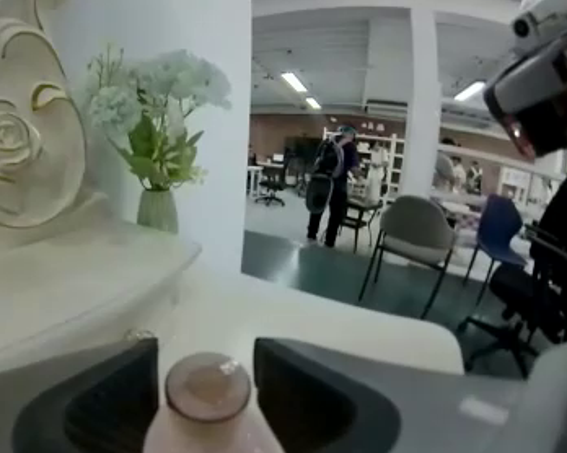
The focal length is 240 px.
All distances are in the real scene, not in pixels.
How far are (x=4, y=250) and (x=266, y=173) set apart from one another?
16.099ft

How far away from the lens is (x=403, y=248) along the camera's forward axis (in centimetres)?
159.0

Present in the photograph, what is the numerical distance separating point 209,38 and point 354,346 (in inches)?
22.88

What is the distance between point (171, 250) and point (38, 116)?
178 millimetres

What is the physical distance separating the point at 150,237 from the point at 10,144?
0.156 metres

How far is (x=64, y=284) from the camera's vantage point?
0.135 metres

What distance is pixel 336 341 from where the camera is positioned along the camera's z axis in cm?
26.5

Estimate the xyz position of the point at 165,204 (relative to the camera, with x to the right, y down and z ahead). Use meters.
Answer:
(-0.131, -0.025, 0.254)

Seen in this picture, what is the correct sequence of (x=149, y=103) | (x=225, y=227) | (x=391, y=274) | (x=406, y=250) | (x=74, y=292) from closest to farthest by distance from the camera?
1. (x=74, y=292)
2. (x=149, y=103)
3. (x=225, y=227)
4. (x=406, y=250)
5. (x=391, y=274)

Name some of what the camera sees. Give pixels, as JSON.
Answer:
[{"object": "container", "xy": [207, 390]}]

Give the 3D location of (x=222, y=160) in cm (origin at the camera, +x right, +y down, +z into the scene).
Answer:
(-14.1, -16.0, 56.6)

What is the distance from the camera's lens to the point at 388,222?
63.27 inches

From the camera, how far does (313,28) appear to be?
2.488 m

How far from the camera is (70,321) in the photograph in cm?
11.5

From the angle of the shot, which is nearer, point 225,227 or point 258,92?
point 225,227

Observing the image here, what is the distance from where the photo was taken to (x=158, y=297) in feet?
0.651

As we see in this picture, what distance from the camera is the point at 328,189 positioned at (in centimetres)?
270.8

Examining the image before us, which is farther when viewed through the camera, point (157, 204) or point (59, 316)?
point (157, 204)
